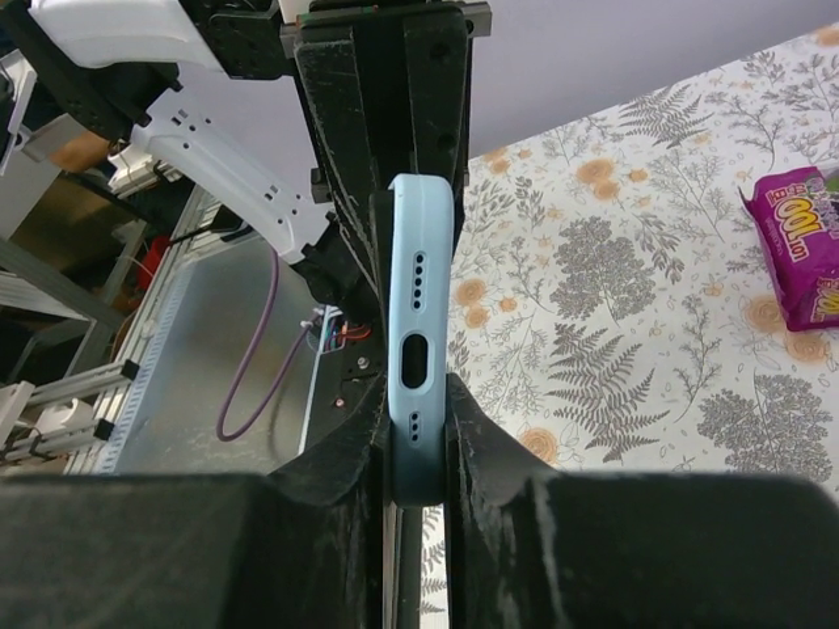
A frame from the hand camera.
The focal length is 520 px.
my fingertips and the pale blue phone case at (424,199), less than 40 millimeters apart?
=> nope
